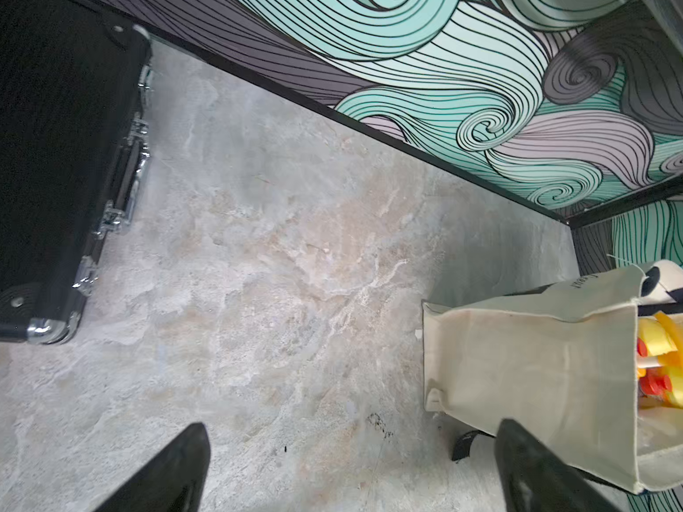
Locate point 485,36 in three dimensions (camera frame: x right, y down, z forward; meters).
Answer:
(0.200, -0.285, 0.410)

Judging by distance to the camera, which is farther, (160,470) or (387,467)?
(387,467)

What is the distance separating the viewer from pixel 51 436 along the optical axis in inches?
9.95

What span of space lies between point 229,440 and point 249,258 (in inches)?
7.30

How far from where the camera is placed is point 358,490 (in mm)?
351

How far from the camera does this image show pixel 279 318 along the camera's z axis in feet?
1.195

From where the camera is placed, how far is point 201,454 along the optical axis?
89 millimetres

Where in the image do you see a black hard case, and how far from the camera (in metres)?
(24, 151), 0.247 metres

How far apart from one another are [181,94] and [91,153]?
0.515 ft

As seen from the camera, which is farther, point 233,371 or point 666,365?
point 666,365

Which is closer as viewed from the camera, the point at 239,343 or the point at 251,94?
the point at 239,343

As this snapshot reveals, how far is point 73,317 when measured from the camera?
247 mm

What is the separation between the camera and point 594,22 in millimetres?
388

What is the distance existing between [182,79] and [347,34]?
223mm

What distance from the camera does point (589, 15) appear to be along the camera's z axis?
379 millimetres

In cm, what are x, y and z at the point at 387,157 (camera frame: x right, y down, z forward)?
(8.1, -16.3, 52.5)

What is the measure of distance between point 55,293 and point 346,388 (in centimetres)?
29.9

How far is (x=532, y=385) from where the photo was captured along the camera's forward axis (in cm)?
30.3
